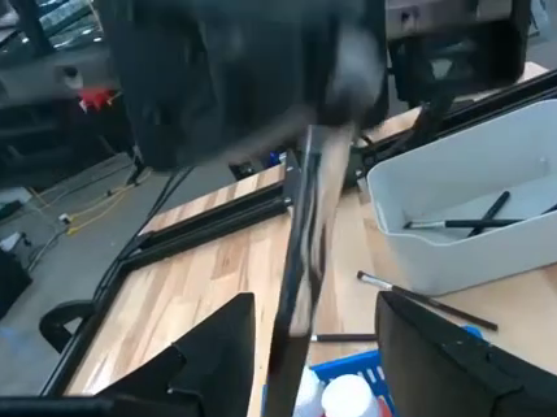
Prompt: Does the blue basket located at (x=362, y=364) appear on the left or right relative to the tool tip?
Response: right

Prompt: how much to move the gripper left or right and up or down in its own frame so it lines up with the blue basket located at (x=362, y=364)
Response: 0.045 m to the right and 0.126 m down

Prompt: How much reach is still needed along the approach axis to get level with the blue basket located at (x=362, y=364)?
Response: 0.147 m

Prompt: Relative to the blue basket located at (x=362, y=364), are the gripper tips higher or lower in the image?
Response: higher

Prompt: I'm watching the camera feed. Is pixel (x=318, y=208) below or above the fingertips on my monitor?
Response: above

